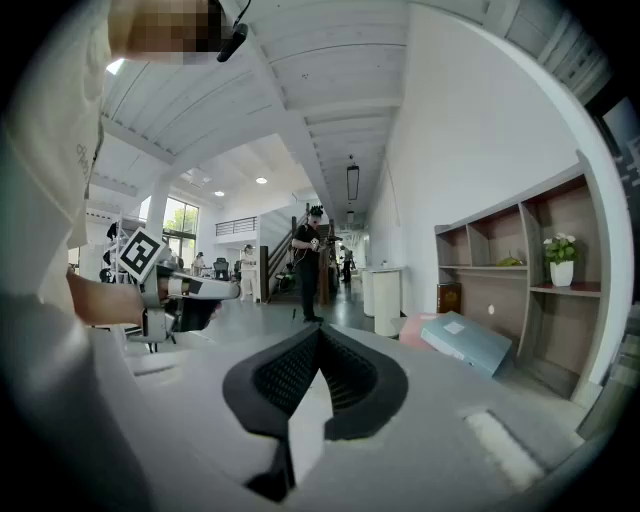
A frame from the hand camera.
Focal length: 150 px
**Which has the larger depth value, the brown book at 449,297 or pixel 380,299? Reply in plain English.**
Ranking the brown book at 449,297 and pixel 380,299 by depth, the farther comes out as pixel 380,299.

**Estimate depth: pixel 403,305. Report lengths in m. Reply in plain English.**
Pixel 403,305 appears at a camera distance of 1.87 m.

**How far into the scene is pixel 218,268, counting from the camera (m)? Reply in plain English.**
The camera sees pixel 218,268 at a depth of 4.23 m.

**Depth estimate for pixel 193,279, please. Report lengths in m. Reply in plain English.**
The z-distance from the camera to pixel 193,279 is 0.17 m.

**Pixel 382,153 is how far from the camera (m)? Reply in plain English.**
The camera sees pixel 382,153 at a depth of 2.12 m.

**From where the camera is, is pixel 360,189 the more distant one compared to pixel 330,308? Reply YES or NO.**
YES.

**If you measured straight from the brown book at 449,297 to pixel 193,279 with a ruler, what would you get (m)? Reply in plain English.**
As the crow flies, the brown book at 449,297 to pixel 193,279 is 1.16 m.

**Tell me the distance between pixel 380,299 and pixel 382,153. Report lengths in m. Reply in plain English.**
The estimated distance from pixel 382,153 to pixel 380,299 is 2.22 m.

